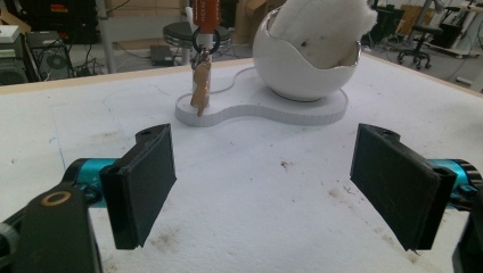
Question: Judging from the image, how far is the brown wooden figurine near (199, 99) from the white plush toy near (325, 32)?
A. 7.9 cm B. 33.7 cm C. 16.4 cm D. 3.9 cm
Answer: C

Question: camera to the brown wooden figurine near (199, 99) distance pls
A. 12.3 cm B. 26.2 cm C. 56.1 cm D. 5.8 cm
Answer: B

